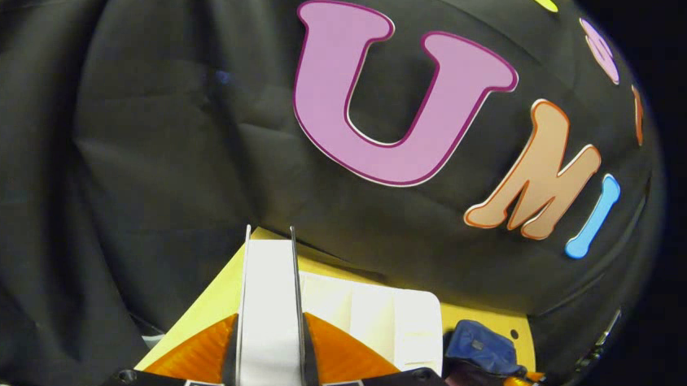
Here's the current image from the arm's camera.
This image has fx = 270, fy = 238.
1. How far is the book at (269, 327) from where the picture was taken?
Approx. 4.4 in
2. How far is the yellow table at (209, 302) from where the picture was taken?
Approx. 17.0 in
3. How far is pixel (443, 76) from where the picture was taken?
Approx. 12.6 in
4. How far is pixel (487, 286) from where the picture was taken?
Approx. 23.3 in
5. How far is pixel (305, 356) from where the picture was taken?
Approx. 3.6 in
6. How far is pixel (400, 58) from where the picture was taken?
Approx. 13.1 in
